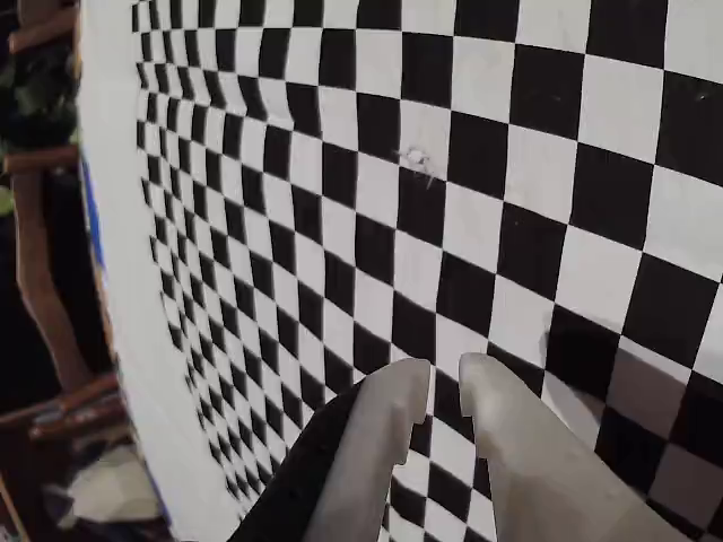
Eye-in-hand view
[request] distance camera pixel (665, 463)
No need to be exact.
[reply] 13 centimetres.
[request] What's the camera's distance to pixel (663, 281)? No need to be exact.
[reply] 12 centimetres.
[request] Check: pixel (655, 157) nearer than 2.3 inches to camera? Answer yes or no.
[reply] No.
